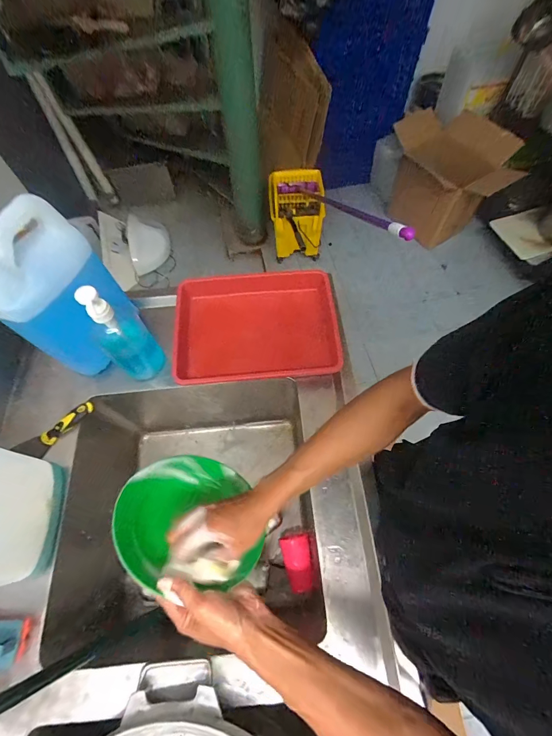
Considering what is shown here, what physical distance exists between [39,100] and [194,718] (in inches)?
98.98

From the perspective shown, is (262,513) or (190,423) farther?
(190,423)

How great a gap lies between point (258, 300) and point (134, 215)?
166.7 centimetres

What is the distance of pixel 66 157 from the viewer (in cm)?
196.3

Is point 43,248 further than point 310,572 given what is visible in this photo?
No

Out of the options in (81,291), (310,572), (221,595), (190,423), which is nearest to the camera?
(221,595)

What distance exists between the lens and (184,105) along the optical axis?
55.52 inches

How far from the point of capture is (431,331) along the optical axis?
1.825 meters

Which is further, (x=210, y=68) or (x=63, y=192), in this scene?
(x=63, y=192)

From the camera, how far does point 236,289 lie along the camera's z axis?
77.9 centimetres

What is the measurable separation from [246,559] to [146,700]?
25.4cm

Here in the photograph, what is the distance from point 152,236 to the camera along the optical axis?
78.40 inches

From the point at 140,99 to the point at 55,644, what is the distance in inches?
73.19

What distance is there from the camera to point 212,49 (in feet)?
3.639

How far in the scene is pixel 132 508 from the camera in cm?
45.7

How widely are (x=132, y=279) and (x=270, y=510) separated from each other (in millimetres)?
1907

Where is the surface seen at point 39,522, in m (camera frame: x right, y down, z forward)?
(-0.391, 0.256, 0.544)

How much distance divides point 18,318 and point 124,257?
1682 mm

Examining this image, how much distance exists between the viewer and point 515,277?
1891mm

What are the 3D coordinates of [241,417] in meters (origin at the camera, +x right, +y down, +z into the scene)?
(-0.100, 0.143, 0.942)

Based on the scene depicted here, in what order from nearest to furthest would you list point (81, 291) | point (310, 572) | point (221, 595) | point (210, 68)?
point (221, 595), point (81, 291), point (310, 572), point (210, 68)

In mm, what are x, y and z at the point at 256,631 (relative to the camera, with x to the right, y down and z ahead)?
(-22, 292, 365)

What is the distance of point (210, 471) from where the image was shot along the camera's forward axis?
1.835ft
